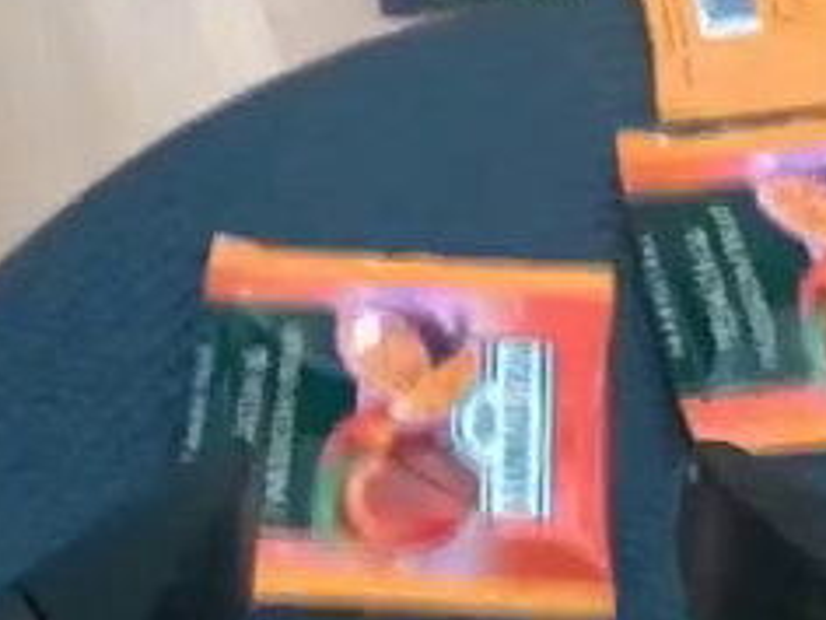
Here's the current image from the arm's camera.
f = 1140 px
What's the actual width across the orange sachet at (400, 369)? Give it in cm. roughly 7 cm
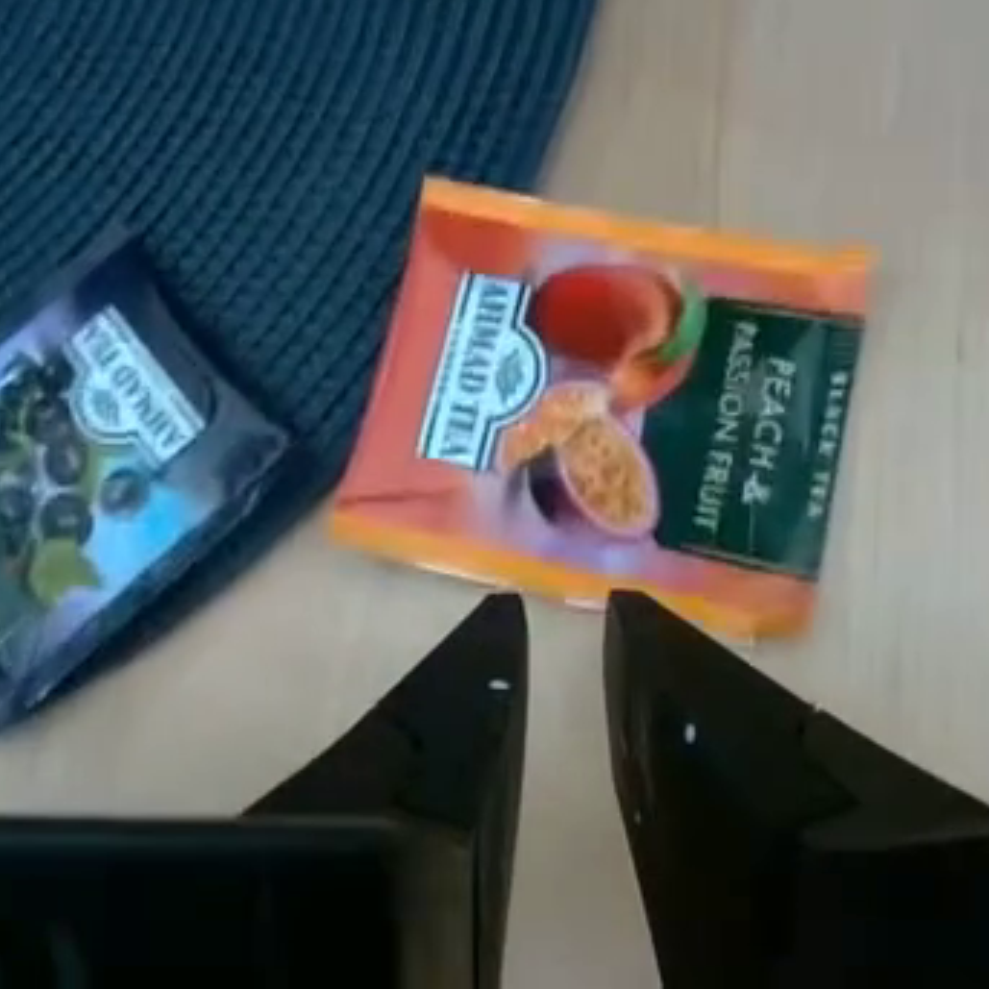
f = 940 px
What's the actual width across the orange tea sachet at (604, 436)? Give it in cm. roughly 7 cm
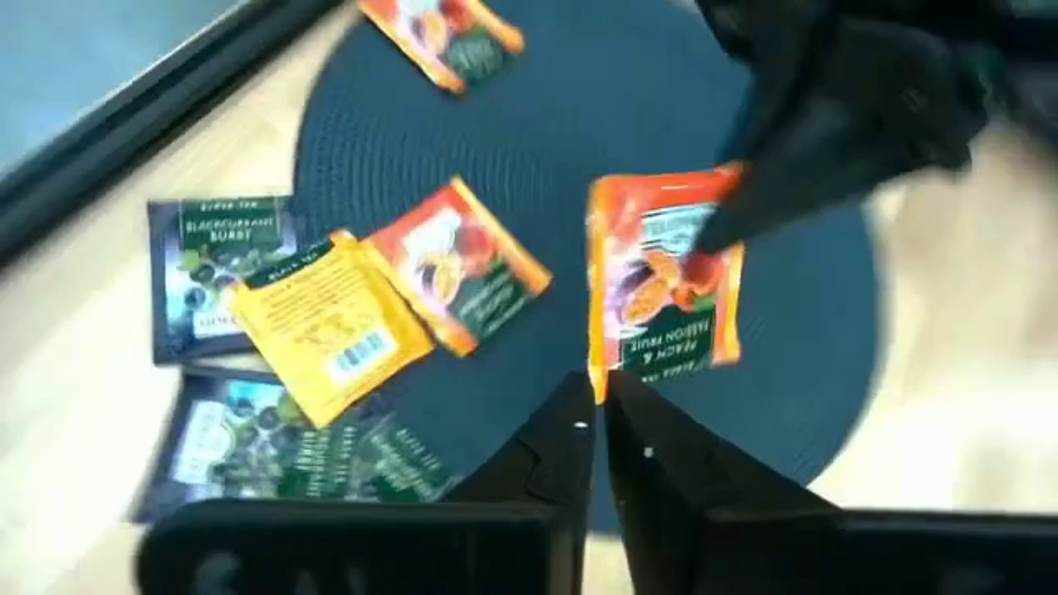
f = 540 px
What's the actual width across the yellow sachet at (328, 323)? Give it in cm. roughly 6 cm
